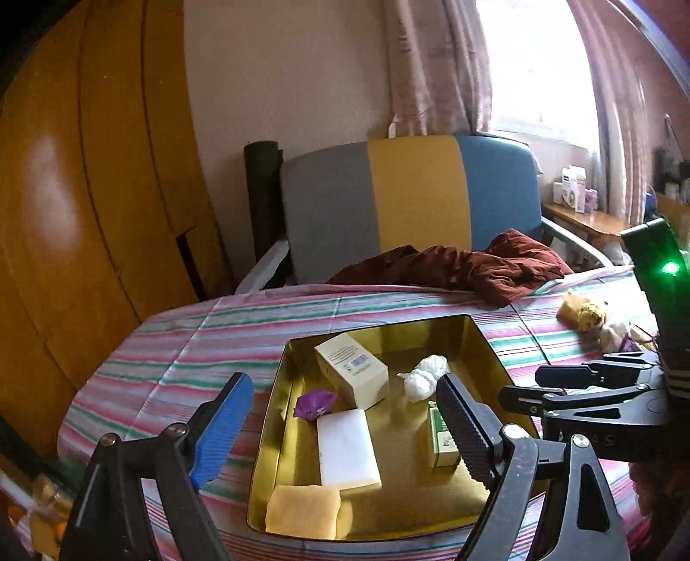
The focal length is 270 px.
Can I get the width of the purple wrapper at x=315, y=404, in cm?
About 4.2cm
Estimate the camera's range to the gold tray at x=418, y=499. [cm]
About 20.4cm
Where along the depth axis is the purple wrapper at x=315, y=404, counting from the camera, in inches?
About 11.5in
